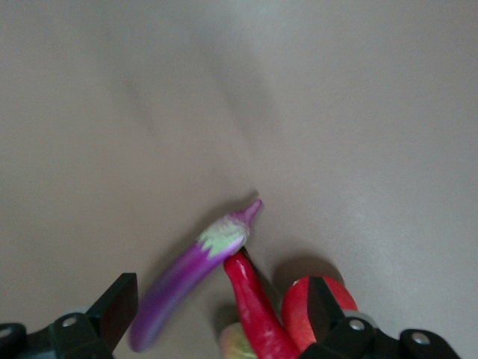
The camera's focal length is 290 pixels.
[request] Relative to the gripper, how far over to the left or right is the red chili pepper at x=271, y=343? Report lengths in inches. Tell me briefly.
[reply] 1.5in right or so.
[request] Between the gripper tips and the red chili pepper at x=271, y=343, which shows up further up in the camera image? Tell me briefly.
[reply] In the camera image, the gripper tips appear further up.
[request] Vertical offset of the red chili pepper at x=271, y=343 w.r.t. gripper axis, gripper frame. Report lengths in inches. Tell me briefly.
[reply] Just 4.0in down.
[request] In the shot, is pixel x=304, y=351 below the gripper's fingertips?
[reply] Yes.
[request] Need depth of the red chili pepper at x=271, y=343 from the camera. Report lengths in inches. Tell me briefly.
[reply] Approximately 10.8in.
